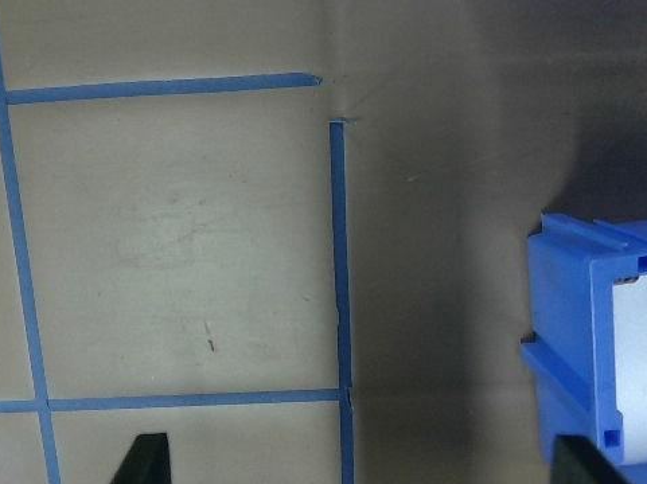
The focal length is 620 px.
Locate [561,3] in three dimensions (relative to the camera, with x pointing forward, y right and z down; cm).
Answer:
(42.7, 16.0, -16.1)

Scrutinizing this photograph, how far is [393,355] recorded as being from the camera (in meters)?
0.476

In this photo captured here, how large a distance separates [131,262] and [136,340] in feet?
0.203

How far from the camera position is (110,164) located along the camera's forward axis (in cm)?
44.7

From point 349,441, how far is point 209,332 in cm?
14.0

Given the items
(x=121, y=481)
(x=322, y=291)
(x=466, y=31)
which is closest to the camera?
(x=121, y=481)

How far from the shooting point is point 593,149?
0.447 m

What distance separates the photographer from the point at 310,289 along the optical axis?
46.6cm

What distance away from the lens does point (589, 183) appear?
45.1 cm

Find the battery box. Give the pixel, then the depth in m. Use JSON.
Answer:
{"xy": [628, 340], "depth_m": 0.446}

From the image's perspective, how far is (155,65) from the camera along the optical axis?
1.424 feet

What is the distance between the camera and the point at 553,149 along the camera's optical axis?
0.446 m

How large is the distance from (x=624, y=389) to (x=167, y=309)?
1.111ft

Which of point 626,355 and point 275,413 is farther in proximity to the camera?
point 275,413

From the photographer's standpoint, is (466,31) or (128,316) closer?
(466,31)

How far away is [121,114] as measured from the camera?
1.445 ft

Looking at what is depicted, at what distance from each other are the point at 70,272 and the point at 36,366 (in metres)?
0.083

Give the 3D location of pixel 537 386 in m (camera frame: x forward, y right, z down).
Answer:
(0.478, 0.162, 0.110)
